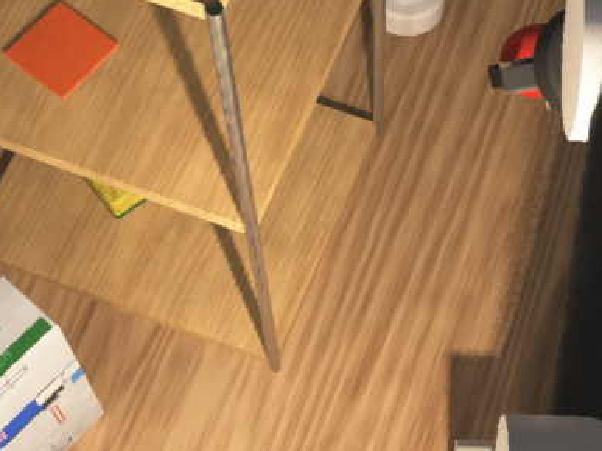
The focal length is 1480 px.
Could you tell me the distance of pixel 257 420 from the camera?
1291 millimetres

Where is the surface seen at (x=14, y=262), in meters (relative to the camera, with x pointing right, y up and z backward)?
(-0.257, -0.033, -1.348)

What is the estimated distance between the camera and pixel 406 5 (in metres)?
1.424

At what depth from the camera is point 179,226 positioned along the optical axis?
1356mm

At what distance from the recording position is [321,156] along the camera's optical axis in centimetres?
138.1

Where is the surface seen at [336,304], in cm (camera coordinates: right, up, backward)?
(3.2, -7.1, -133.4)

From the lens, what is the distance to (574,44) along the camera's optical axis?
0.830 meters

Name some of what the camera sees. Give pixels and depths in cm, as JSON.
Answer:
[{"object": "tile", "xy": [61, 50], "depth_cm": 110.9}]

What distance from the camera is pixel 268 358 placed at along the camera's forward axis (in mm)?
1286

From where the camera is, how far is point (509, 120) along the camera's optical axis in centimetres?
140.6

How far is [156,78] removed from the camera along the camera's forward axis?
1.098m
